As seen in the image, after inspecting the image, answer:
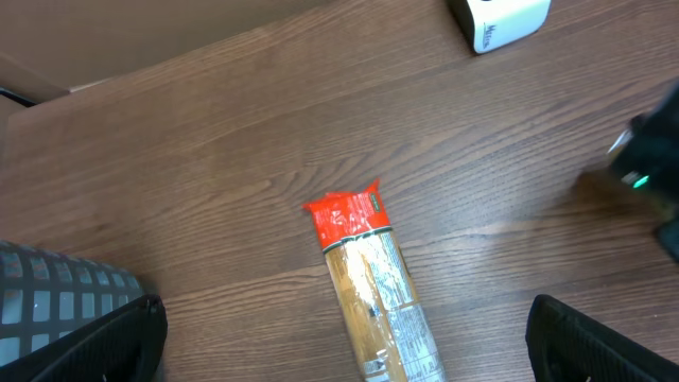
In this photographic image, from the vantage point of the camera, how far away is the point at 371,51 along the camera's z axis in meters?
0.48

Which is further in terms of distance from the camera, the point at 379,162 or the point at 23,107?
the point at 23,107

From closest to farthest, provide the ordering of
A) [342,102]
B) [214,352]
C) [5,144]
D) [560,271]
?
[560,271], [214,352], [342,102], [5,144]

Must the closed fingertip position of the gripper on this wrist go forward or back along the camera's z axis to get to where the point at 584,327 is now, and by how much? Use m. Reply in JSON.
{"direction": "back", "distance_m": 0.026}

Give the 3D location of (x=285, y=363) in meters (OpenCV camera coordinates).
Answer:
(-0.063, 0.194, 0.388)

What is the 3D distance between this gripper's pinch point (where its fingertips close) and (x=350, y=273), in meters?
0.27

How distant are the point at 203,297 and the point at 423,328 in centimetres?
27.2

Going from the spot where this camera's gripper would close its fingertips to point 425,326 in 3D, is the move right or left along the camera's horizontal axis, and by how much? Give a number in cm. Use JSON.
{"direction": "right", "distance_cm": 8.6}

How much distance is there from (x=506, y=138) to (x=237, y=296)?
374mm

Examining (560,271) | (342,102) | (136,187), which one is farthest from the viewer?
(136,187)

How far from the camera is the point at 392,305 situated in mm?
343

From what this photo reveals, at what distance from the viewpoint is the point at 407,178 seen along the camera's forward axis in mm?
414

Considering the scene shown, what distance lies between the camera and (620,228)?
13.74 inches

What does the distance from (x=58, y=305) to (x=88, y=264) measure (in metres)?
0.07

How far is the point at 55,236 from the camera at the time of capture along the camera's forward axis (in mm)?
513

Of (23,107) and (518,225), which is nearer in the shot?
(518,225)

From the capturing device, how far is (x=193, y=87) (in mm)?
533

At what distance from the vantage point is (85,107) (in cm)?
57.6

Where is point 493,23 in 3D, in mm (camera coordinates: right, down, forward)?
(176, -194, 394)

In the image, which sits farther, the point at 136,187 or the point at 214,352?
the point at 136,187

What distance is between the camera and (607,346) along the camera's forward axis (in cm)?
6.4

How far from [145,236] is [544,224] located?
0.50 metres

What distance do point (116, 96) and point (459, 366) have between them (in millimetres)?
637

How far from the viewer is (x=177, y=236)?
46.5 cm

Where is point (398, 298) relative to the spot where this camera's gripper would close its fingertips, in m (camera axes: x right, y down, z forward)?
(0.058, 0.073, 0.250)

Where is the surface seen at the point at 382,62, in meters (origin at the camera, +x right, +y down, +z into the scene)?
(0.056, -0.177, 0.469)

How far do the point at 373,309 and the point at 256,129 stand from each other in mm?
291
